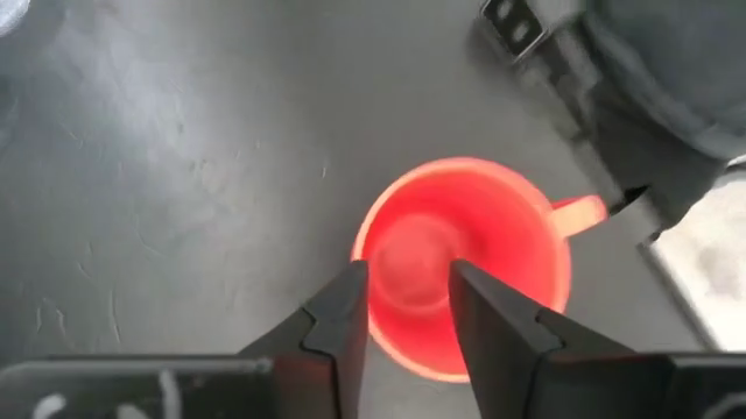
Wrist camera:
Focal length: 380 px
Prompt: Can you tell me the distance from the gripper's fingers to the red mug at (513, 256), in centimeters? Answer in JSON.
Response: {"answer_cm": 9.8}

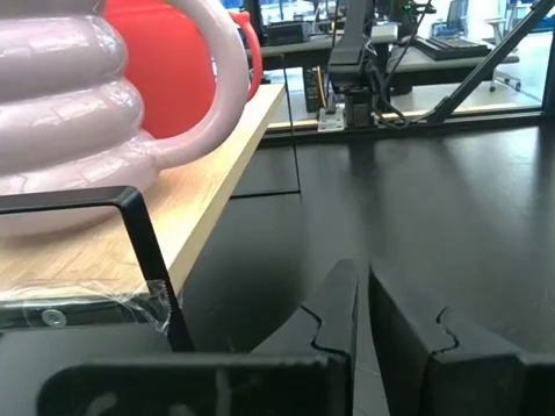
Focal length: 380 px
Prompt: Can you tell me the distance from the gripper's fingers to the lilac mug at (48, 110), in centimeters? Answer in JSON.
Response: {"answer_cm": 13.2}

